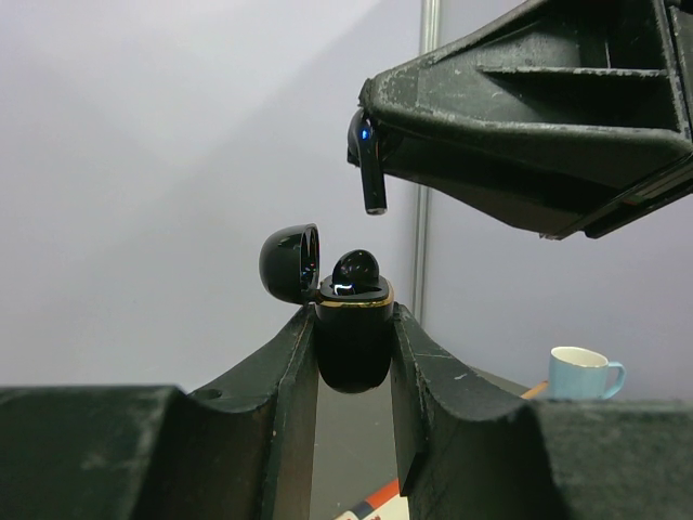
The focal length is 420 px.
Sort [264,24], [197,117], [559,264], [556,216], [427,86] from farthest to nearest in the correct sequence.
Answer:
1. [559,264]
2. [264,24]
3. [197,117]
4. [556,216]
5. [427,86]

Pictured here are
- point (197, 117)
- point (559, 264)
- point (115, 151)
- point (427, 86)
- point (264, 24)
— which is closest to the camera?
point (427, 86)

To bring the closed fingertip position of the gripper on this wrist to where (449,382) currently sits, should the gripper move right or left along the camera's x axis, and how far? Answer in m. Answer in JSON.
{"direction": "right", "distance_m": 0.018}

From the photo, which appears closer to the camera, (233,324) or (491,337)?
(233,324)

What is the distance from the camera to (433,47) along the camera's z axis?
973 mm

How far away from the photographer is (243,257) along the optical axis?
30.32 inches

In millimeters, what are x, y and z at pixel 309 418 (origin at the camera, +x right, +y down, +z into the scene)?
(-11, 41, 110)

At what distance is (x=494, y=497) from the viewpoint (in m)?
0.042

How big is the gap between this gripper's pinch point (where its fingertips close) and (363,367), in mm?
30

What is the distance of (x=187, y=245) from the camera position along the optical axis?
70.3 centimetres

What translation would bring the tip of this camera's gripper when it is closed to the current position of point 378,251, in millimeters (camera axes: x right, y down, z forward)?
(60, -40, 837)

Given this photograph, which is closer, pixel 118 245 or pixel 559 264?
pixel 118 245

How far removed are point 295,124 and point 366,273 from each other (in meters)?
0.734

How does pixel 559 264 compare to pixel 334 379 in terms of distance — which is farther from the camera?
pixel 559 264

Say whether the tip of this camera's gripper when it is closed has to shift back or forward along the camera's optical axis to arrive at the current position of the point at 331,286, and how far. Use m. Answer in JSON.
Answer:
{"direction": "back", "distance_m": 0.028}

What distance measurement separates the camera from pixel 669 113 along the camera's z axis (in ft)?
0.355

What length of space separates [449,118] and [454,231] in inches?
35.53

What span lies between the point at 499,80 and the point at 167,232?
0.655 meters

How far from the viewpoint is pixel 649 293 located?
691 millimetres

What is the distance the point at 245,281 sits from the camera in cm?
77.8

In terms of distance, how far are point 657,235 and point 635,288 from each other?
94 millimetres

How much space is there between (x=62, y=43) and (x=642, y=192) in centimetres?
69.6

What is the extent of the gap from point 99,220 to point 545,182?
0.651 meters

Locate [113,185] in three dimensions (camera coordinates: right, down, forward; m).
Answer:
(-0.353, -0.111, 0.620)

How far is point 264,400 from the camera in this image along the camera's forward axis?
0.069 metres

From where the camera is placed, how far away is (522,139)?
0.348 ft

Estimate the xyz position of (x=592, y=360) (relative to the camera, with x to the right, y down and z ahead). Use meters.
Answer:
(0.385, 0.159, 0.671)
